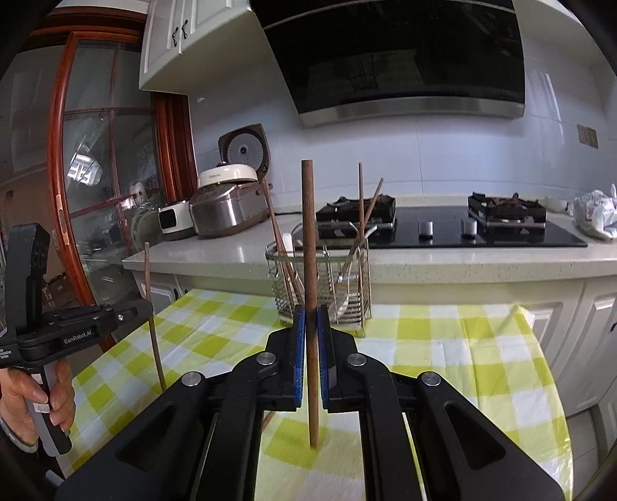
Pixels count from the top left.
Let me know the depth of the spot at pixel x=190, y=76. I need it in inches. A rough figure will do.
The camera is 33 in from the spot at pixel x=190, y=76.

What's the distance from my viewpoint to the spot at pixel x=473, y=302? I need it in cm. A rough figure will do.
37 cm or so.

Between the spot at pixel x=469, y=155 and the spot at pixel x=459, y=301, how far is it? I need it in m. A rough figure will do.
roughly 0.68 m

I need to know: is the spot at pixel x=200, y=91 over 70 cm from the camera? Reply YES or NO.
YES

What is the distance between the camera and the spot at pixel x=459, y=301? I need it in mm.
Around 377 mm.

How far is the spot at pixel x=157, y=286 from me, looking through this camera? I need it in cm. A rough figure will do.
Estimated at 77 cm.

